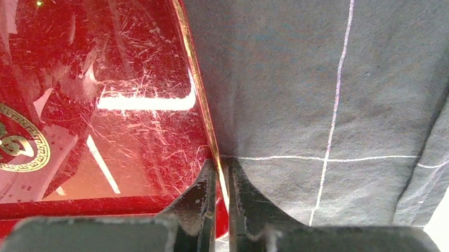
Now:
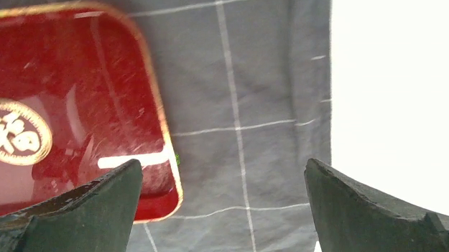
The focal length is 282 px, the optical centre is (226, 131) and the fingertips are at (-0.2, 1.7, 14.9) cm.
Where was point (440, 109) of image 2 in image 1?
out of view
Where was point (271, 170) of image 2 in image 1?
[353, 207]
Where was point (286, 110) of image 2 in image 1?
[410, 143]
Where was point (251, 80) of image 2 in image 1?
[371, 97]
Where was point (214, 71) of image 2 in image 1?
[312, 80]
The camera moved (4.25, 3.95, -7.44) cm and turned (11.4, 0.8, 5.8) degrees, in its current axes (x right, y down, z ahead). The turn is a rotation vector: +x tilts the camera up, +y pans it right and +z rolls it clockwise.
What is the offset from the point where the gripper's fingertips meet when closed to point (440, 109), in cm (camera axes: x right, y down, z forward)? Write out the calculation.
Same point in image 1: out of view, so can't triangulate
Depth by eye ~ 21.8 cm
Right of the camera ~ 16.8 cm
Down from the camera ~ -1.7 cm
Offset = (right, down, depth) - fingertips = (16.8, -1.7, 21.8) - (-0.2, 1.7, 14.9) = (17.0, -3.4, 6.9) cm
Between the fingers? no
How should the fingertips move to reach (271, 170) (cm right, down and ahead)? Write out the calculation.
Same point in image 1: (353, 207)
Lens distortion: small
With the camera's turn undone = (353, 207) rotated by (-11.4, -0.8, -5.8) degrees = (368, 256)
Disparity in x = 368 - 271 = 97 px
Pixels from centre = 368 - 226 = 142 px
Depth = (focal length * move right - pixels from centre * move ahead) / disparity = (282 * 4.25 - 142 * (-7.44)) / 97 = (1198.5 - (-1056.48)) / 97 = 2254.98 / 97 = 23.2 cm
Right of the camera = (x - centre x) * depth / focal length = (271 - 226) * 23.2 / 282 = 3.7 cm
Down from the camera = (y - centre y) * depth / focal length = (170 - 131) * 23.2 / 282 = 3.2 cm
Offset = (right, down, depth) - fingertips = (3.7, 3.2, 23.2) - (-0.2, 1.7, 14.9) = (3.9, 1.5, 8.3) cm
Between the fingers? no
